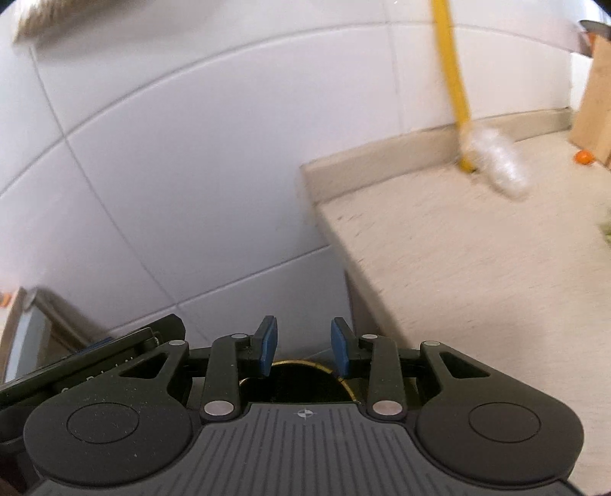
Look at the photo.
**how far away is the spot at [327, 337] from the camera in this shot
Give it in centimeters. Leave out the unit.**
48.0

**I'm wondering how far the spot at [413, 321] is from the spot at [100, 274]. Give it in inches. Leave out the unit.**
12.9

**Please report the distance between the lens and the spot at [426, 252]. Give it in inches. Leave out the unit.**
8.4

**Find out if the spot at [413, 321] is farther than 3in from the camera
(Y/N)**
Y.

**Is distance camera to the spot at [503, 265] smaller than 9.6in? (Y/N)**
Y.

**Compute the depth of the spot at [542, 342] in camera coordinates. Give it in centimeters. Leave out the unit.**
13.3

